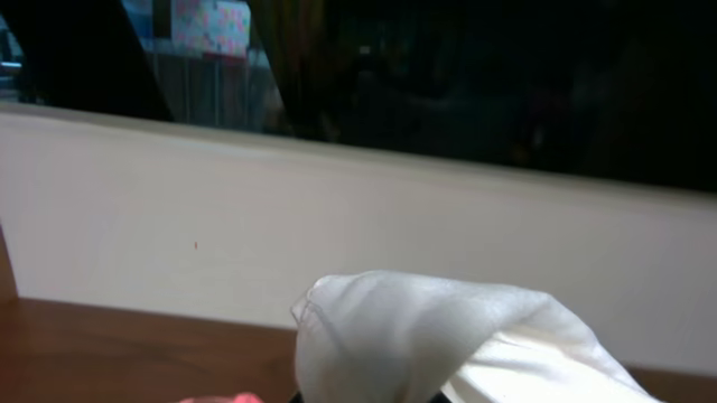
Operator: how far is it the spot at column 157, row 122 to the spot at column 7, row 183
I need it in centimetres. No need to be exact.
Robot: 28
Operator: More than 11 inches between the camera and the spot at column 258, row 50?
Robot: yes
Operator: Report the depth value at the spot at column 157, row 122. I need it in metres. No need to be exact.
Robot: 0.63
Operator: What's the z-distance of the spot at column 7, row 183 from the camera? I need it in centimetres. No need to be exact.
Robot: 63
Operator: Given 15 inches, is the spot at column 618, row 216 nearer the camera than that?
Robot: no
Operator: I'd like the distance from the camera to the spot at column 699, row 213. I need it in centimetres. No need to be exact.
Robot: 65
